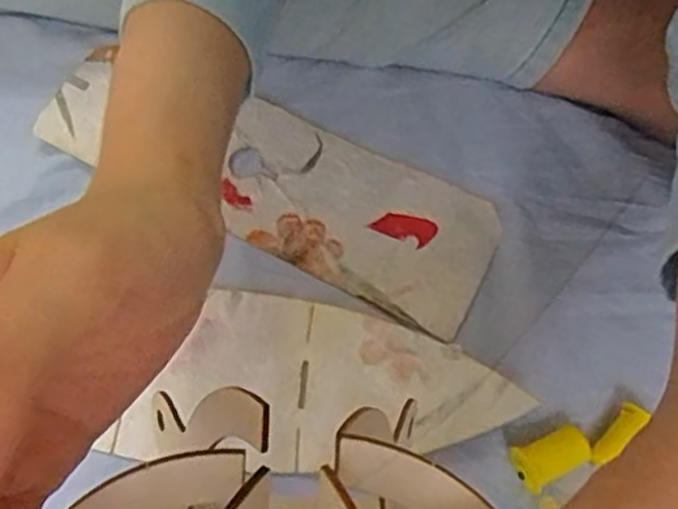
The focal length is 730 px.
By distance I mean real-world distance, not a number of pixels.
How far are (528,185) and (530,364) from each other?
0.099m

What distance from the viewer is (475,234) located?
1.251ft

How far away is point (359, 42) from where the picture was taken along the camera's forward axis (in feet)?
1.377

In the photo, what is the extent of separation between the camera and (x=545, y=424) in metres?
0.351

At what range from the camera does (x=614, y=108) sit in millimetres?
425

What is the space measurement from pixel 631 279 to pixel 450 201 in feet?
0.324

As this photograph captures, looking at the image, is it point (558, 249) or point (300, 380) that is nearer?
point (300, 380)

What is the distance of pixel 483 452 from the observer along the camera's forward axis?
13.59 inches

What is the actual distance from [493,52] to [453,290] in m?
0.144

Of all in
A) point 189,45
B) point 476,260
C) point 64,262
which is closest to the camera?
point 64,262

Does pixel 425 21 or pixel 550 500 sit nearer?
pixel 550 500

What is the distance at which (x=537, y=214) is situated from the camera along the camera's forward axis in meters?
0.391

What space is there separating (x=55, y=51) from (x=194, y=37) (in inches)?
9.01

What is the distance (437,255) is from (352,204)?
5.2 cm

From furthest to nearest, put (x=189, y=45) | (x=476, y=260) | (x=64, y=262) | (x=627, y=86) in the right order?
(x=627, y=86) → (x=476, y=260) → (x=189, y=45) → (x=64, y=262)

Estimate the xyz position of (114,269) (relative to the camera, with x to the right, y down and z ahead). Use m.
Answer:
(-0.050, 0.003, 0.161)

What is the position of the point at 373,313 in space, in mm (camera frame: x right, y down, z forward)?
(17, 29, 359)

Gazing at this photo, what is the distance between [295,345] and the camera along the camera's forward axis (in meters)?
0.354

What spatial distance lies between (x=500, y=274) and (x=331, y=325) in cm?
9.0

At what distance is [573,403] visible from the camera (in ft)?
1.162

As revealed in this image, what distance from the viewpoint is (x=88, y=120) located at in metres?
0.403

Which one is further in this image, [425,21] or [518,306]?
[425,21]

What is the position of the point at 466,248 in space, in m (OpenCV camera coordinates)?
(0.065, -0.003, 0.378)
